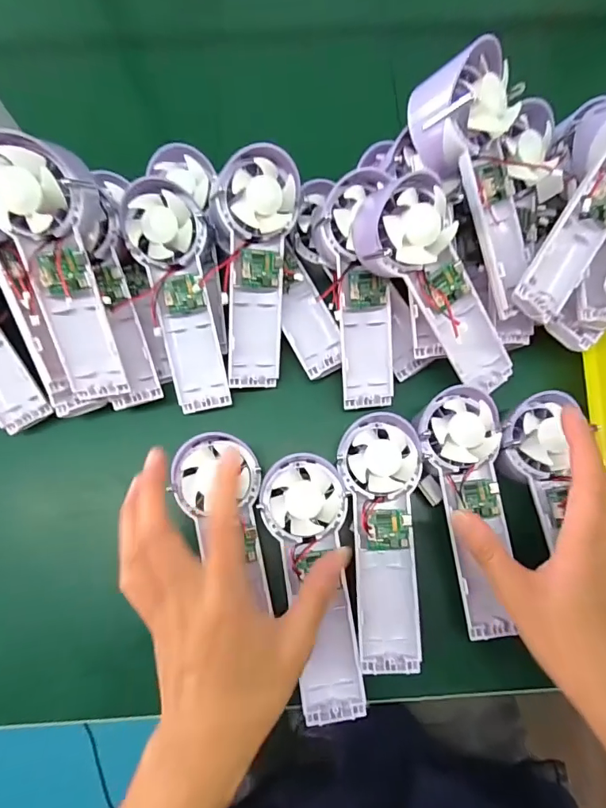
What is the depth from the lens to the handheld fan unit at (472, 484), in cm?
33.4
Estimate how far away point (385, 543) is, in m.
0.315
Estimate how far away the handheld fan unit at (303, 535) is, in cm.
32.1
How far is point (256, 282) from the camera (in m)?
0.340
